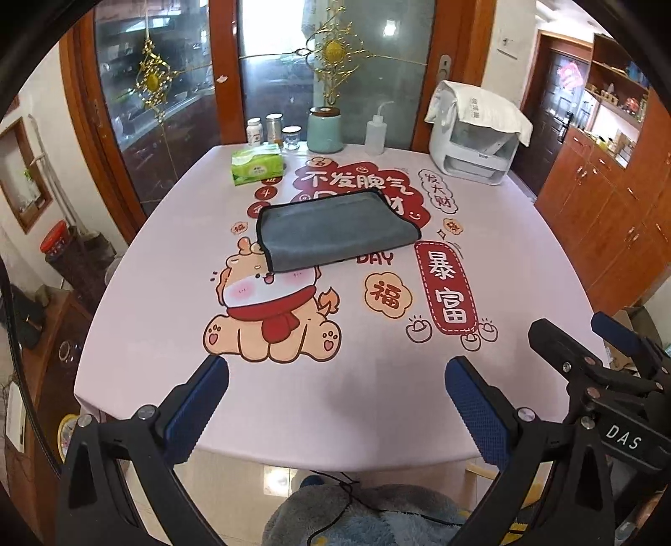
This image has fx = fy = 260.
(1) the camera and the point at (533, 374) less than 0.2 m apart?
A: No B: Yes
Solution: A: No
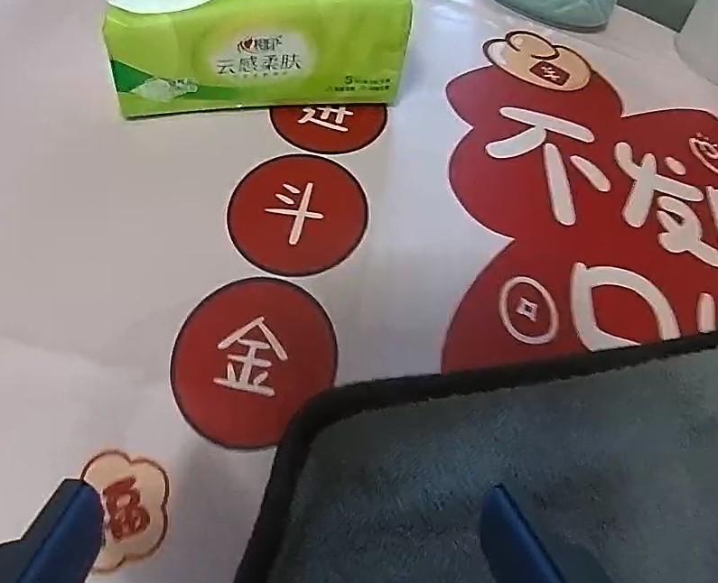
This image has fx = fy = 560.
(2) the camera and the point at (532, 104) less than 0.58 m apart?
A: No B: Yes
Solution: B: Yes
